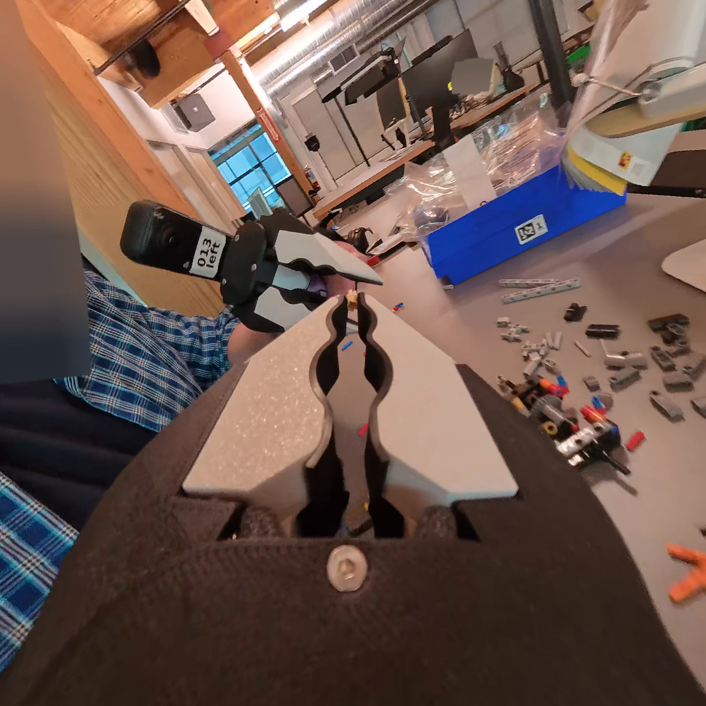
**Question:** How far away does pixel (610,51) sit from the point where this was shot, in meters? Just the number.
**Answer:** 0.263

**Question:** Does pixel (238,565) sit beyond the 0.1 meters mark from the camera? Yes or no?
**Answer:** No.

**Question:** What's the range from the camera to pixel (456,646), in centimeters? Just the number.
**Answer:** 4.5

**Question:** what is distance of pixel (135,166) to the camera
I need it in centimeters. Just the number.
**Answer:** 67.2

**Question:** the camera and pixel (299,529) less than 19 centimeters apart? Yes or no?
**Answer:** No.

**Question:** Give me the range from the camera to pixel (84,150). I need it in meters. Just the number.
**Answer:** 0.627

